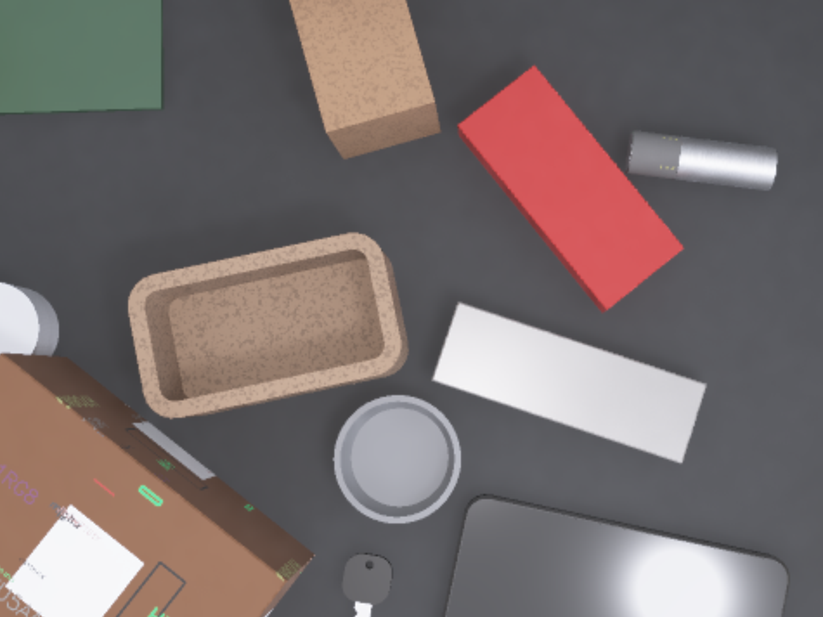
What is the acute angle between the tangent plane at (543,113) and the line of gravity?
90 deg
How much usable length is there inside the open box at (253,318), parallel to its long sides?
10.2cm
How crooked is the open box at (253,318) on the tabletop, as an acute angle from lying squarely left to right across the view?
12 deg
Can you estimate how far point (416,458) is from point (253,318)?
10.4cm
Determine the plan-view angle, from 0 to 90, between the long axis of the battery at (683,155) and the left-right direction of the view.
7 deg
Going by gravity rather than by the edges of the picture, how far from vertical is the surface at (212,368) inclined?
90 deg
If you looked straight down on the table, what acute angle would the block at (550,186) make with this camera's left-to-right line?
52 deg
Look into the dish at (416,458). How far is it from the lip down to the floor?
1.4cm
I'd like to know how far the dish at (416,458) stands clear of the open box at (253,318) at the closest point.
1.0cm
